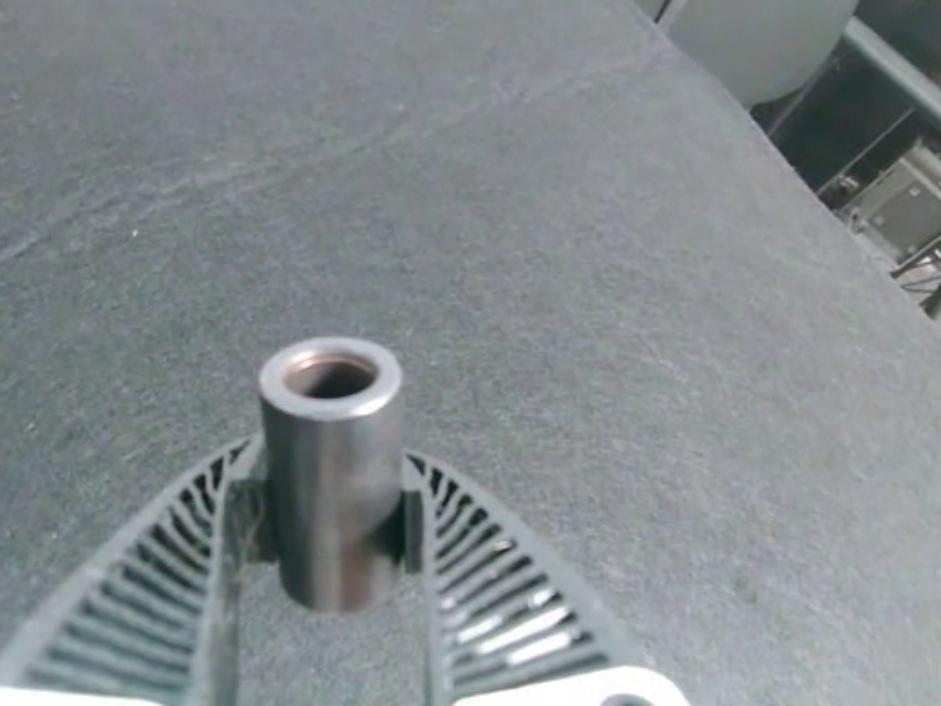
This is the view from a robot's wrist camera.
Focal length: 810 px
In camera coordinates, the dark grey sleeve at pixel column 330, row 464 has a depth of 11.6 cm.
Tip to tip, the dark grey sleeve at pixel column 330, row 464 measures about 4.4 cm.
The breadth of the dark grey sleeve at pixel column 330, row 464 is about 2.0 cm.
